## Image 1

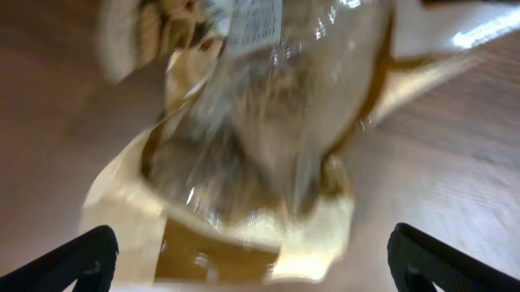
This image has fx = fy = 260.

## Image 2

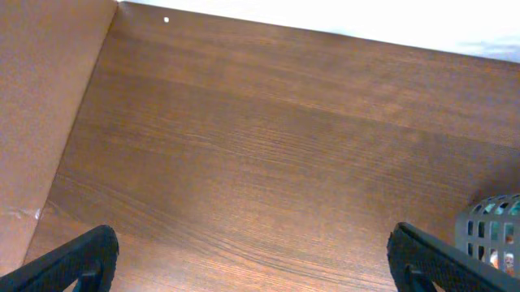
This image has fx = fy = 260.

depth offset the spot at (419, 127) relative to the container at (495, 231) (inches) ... 4.7
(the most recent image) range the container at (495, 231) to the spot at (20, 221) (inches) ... 27.7
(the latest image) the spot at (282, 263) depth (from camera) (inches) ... 16.2
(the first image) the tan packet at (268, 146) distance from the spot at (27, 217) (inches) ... 8.2
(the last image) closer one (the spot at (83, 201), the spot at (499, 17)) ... spot at (499, 17)
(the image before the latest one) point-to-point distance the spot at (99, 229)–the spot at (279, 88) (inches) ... 3.5
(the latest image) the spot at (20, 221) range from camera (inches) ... 17.4
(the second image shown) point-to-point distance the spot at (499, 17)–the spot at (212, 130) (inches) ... 18.1
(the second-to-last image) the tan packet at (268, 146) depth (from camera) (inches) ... 5.2
